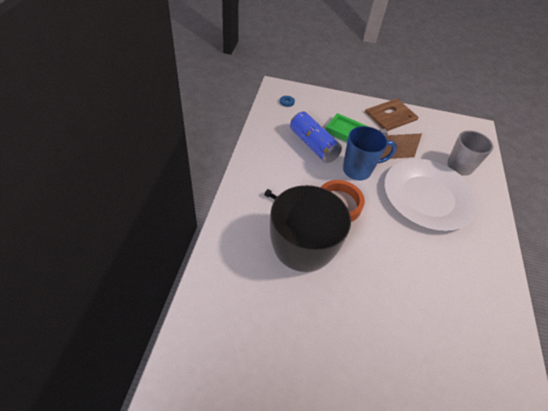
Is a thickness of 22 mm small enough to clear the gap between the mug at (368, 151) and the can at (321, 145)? No.
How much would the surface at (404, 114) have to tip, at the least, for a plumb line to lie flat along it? 89 degrees.
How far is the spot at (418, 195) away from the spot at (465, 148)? 143 mm.
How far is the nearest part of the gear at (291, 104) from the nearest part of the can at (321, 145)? 76 mm.
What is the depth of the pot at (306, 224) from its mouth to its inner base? 90 mm.
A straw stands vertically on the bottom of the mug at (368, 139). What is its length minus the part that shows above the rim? 89 mm.
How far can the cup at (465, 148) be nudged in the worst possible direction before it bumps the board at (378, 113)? 137 mm.
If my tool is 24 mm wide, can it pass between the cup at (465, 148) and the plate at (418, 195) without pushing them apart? No.
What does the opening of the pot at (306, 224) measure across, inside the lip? 135 mm.
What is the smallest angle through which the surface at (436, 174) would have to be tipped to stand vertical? 72 degrees.
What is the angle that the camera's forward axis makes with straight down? 38 degrees.
